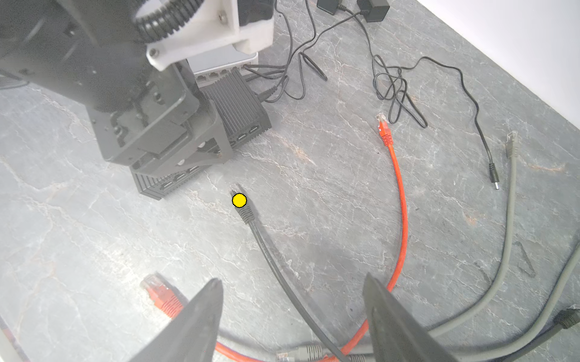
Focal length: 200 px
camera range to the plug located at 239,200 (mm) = 221
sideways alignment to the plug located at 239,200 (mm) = 55 left
